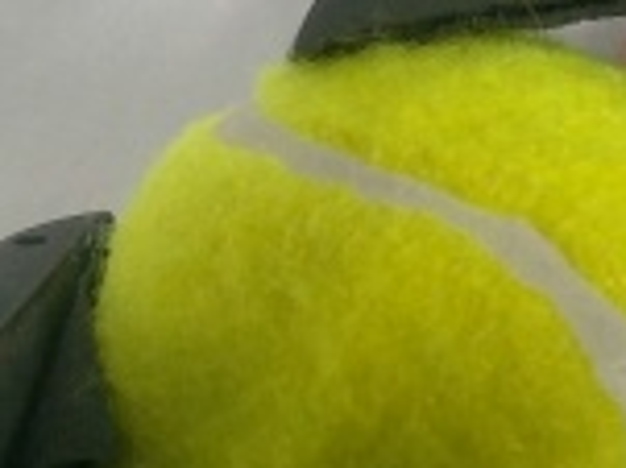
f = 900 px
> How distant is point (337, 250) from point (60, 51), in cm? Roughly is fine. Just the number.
11
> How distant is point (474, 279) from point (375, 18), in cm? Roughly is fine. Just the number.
3
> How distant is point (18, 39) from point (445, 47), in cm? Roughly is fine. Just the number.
11
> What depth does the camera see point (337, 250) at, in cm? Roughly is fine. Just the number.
8
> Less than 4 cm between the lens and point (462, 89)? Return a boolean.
False
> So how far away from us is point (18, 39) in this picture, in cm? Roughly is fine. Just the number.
17
